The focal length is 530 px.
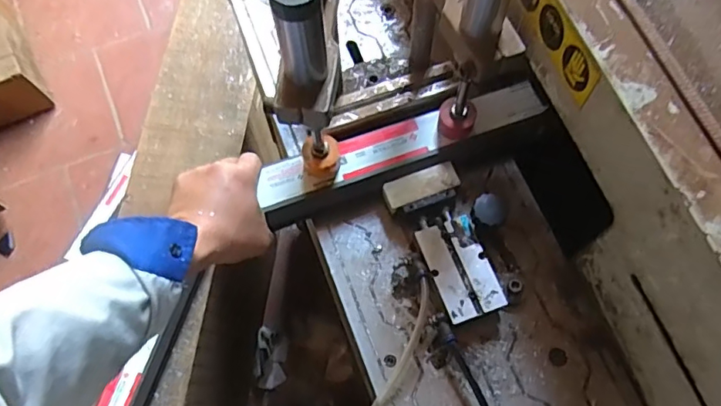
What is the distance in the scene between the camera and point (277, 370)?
1.419 metres

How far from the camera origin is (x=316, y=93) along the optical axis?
17.80 inches

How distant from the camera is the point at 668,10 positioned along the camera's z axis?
480 mm

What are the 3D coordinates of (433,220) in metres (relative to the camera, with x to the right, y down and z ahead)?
(0.082, 0.021, 0.592)

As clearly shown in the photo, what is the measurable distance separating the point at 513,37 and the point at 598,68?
0.248ft

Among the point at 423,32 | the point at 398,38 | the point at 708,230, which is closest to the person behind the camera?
the point at 708,230

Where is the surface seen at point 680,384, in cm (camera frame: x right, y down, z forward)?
(28.9, 16.4, 46.2)

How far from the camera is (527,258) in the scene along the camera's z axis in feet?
1.965

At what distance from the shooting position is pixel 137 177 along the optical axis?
1.028 m

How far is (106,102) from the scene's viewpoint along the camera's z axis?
5.860 feet

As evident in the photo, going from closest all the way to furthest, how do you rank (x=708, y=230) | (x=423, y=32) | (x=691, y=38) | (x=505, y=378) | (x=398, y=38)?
(x=708, y=230)
(x=691, y=38)
(x=505, y=378)
(x=423, y=32)
(x=398, y=38)

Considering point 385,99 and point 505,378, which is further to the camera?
point 385,99

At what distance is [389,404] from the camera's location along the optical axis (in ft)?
1.757

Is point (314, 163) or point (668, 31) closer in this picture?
point (668, 31)

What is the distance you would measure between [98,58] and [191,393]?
4.561ft

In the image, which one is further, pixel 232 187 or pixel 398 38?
pixel 398 38

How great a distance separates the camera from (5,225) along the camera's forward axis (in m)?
1.646

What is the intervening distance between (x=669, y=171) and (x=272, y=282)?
126.1 centimetres

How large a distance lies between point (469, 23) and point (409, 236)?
246 mm

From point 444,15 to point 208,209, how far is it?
0.291 metres

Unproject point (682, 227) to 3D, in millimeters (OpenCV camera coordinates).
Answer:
(247, 19, 400)

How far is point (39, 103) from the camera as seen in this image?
173.8 centimetres

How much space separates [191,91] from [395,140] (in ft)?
2.099
